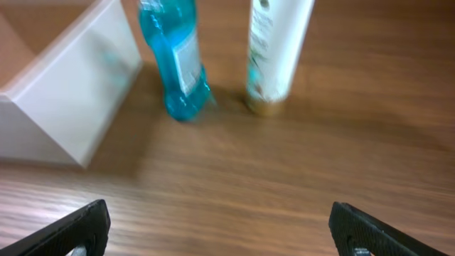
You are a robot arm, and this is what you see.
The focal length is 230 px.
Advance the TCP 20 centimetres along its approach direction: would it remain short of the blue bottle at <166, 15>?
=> No.
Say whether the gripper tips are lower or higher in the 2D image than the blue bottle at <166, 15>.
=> Lower.
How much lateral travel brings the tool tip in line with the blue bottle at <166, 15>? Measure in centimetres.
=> left 4.9
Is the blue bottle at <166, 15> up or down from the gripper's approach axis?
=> up
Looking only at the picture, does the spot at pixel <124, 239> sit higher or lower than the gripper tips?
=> Lower.
